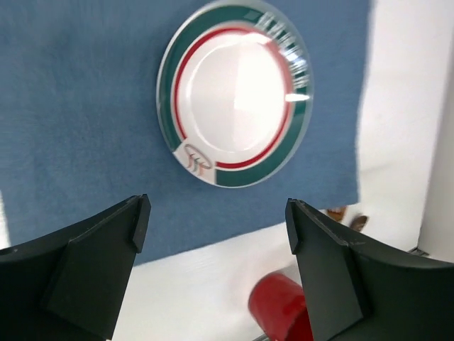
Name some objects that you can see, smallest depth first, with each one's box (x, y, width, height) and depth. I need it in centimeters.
blue cloth placemat: [0, 0, 370, 263], 24.7 cm
white plate with green rim: [157, 0, 156, 188], 31.5 cm
red cup: [248, 273, 66, 68], 38.4 cm

